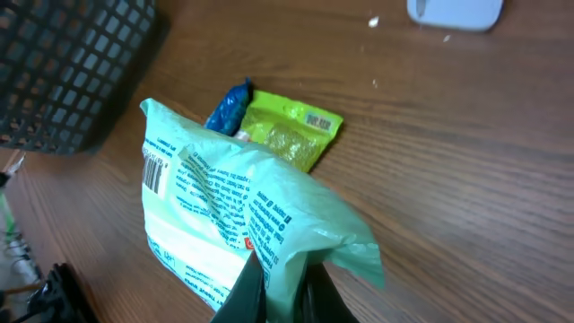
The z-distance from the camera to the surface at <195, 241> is 11.1 cm.
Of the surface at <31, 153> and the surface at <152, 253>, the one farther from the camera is the surface at <31, 153>.
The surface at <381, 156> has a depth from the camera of 31.4 cm.
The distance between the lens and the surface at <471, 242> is 25.6 cm.
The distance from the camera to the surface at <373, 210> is 30.3 cm.
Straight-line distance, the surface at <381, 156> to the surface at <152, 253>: 36.3 cm.
